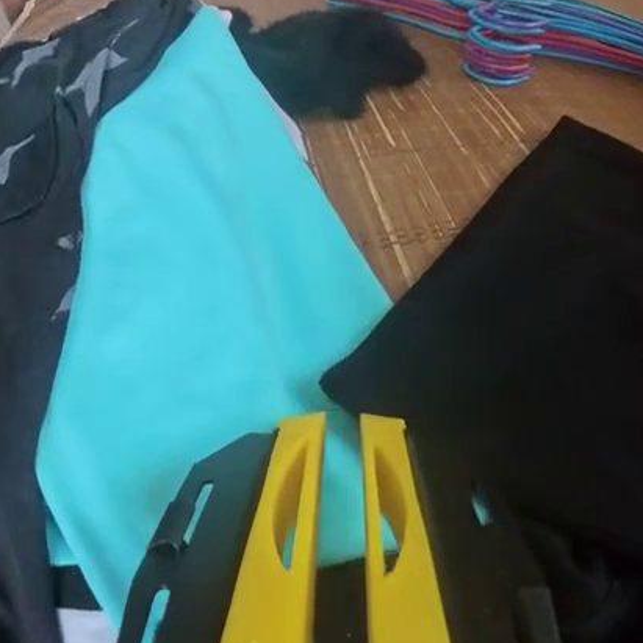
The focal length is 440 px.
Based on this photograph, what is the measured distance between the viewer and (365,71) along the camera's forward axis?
1.330ft

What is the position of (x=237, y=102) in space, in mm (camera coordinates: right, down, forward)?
(-66, -171, 325)

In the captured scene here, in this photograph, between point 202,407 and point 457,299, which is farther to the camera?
point 457,299

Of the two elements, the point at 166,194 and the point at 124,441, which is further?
the point at 166,194

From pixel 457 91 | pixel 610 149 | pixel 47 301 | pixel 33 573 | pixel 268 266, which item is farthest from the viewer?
pixel 457 91

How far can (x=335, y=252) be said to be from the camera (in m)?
0.293

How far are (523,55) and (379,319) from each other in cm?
36.4

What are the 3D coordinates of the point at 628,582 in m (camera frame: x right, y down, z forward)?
(0.153, 0.122, 0.158)

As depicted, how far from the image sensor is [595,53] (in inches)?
18.26

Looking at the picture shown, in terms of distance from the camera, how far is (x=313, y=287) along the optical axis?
0.902 ft

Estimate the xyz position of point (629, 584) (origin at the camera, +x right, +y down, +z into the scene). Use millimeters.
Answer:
(154, 123, 157)

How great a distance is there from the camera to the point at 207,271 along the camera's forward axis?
230mm

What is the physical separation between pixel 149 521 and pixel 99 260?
0.139 meters

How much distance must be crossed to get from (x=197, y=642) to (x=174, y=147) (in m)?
0.277

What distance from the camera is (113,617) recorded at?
0.436 feet

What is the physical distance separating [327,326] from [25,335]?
0.166 meters

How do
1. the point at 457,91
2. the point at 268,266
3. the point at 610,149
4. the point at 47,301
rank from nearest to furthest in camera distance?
1. the point at 47,301
2. the point at 268,266
3. the point at 610,149
4. the point at 457,91

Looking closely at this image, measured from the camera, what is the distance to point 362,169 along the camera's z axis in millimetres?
366

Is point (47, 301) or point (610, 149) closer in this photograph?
point (47, 301)

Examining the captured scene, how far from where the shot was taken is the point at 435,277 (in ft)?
0.914

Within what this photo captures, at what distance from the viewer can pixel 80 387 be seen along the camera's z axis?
18.0cm

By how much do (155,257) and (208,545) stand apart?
0.593 ft

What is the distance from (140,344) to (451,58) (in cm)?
49.4
